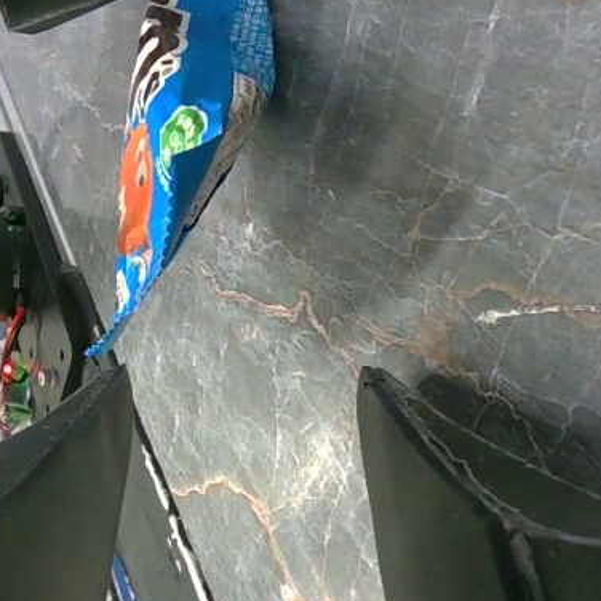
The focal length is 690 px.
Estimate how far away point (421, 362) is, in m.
0.149
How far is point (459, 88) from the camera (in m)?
0.138
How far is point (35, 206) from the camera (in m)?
0.388
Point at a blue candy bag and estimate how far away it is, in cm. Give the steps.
Pixel: (200, 93)
Edge pixels: (125, 127), (239, 150)
Size in the image = √((239 − 125)² + (150 − 127)²) = 116 px
True size ≈ 2.8 cm
Depth = focal length × true size ÷ size in the image = 690 × 2.8 ÷ 116 = 16.7 cm
